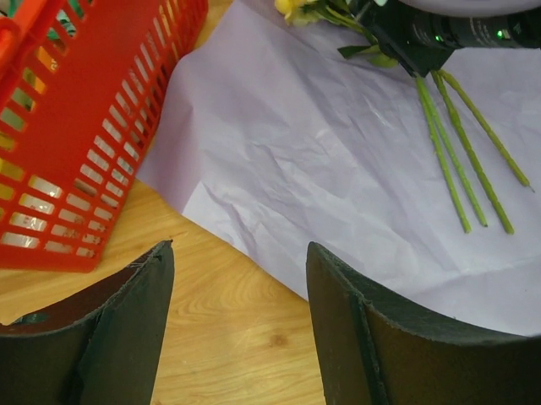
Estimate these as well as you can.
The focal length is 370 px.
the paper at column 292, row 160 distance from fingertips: 0.26 m
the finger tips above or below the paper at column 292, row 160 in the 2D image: below
